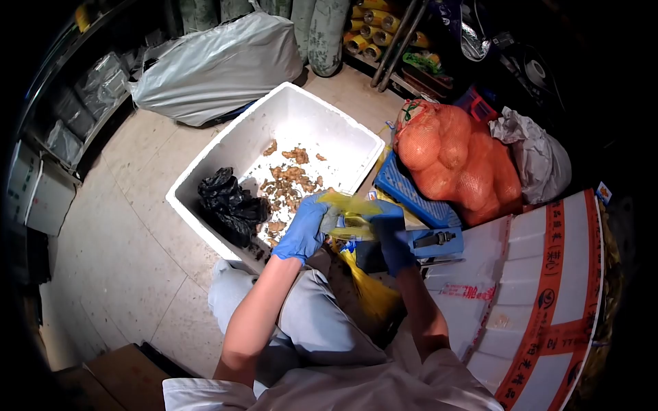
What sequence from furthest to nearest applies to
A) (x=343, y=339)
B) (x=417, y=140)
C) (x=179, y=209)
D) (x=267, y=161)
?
1. (x=267, y=161)
2. (x=417, y=140)
3. (x=179, y=209)
4. (x=343, y=339)

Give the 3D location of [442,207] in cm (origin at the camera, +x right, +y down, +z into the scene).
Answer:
(49.1, -1.2, 80.4)

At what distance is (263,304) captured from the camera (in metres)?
0.285

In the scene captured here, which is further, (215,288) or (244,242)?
(244,242)

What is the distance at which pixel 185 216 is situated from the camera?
491 millimetres

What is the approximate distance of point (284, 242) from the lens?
305 mm

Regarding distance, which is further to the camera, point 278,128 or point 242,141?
point 278,128

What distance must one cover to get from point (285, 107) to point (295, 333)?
78.7 cm

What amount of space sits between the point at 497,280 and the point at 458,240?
247 mm

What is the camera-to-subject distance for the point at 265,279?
0.294 m

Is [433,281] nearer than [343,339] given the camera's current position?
No

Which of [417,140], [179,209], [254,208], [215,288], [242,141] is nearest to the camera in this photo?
[215,288]

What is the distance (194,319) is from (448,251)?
3.271 feet

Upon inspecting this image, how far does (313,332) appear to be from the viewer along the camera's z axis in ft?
1.100

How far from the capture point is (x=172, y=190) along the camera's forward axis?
0.499 metres

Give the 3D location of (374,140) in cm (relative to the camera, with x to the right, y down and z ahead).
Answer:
(15.7, -23.4, 66.4)

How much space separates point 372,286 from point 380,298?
6.4 centimetres

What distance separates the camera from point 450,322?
1.564 feet

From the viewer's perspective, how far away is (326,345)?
1.113 ft

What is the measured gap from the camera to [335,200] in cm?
35.1

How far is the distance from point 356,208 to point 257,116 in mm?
536

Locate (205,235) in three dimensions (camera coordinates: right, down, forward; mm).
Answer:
(-325, 66, 489)

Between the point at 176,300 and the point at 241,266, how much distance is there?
1.634 feet
